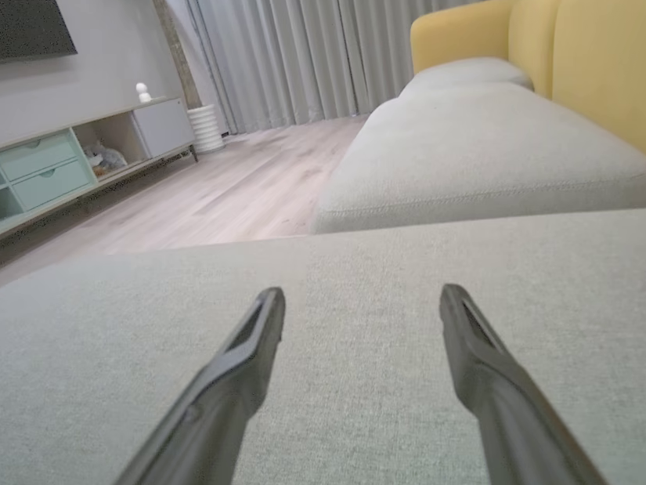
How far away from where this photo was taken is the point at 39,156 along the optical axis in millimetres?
2015

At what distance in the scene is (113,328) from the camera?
0.340 metres

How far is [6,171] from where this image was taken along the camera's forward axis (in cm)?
187.4

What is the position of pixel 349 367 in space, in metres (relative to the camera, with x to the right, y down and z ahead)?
(0.016, 0.075, 0.226)

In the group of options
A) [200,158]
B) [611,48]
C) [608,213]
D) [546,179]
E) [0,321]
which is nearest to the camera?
[608,213]

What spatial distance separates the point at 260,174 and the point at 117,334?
2.082 metres

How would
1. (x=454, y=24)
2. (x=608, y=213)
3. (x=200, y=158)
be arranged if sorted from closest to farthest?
(x=608, y=213)
(x=454, y=24)
(x=200, y=158)

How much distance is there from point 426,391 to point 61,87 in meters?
3.005

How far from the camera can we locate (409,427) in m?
0.181

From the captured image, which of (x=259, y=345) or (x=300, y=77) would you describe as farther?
(x=300, y=77)

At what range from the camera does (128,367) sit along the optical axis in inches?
11.05

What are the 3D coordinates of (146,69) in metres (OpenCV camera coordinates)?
(-1.365, -1.343, 3.177)

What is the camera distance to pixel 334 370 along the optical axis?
0.226 metres

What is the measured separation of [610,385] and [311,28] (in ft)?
12.496

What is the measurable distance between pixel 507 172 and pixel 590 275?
0.342m

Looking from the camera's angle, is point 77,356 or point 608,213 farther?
point 608,213

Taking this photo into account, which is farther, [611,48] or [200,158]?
[200,158]

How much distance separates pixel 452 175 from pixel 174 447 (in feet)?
1.931

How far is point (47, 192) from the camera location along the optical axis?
6.659 feet

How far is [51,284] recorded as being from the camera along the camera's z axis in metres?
0.498

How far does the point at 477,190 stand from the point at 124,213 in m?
2.103

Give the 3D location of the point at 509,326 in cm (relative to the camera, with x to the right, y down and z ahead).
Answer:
(11.4, 5.1, 22.4)

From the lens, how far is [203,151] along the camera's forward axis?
134.20 inches
